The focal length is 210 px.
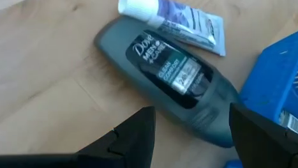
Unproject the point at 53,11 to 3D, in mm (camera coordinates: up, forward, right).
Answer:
(44, 129, -57)

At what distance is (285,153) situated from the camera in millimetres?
58

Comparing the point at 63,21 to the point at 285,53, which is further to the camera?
the point at 285,53

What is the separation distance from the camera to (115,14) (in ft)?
0.473

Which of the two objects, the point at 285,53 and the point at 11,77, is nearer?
the point at 11,77

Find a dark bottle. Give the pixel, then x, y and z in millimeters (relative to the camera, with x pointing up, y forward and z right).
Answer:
(170, 87), at (-2, 118, 13)

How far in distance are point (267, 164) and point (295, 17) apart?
251 millimetres

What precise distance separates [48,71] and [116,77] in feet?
0.129

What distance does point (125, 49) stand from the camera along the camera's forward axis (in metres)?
0.120

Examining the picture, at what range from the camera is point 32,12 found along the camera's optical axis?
0.408 feet

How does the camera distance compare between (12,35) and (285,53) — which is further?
(285,53)

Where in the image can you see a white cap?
(137, 5)

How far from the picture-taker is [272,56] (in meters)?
0.176

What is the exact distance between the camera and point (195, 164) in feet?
0.529

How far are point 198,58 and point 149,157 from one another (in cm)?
7.0

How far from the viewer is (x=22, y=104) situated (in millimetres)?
120

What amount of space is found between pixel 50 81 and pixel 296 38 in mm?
188

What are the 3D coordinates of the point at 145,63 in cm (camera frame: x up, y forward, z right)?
(1.2, 11.9, -0.1)

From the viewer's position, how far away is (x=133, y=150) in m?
0.069
